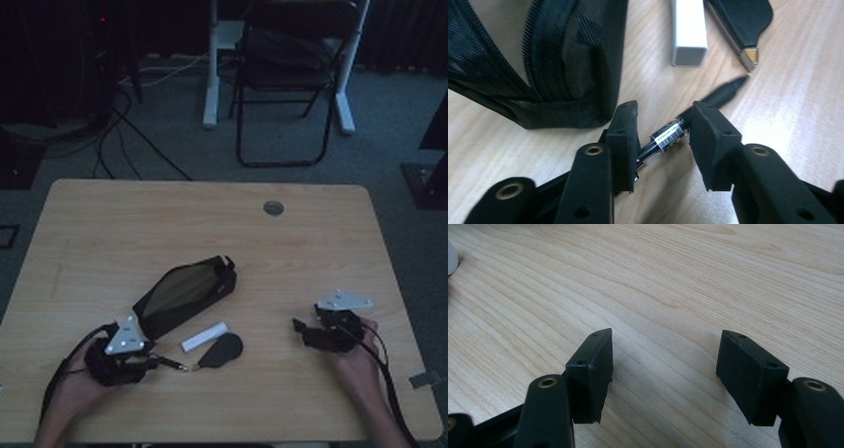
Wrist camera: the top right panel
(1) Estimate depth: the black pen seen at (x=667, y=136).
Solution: 9.8 cm
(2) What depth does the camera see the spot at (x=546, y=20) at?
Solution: 6.9 cm
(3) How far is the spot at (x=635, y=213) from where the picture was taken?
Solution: 9.9 cm
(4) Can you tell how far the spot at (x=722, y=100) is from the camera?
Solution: 12.4 cm
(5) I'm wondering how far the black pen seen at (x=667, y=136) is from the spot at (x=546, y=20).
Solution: 6.8 cm
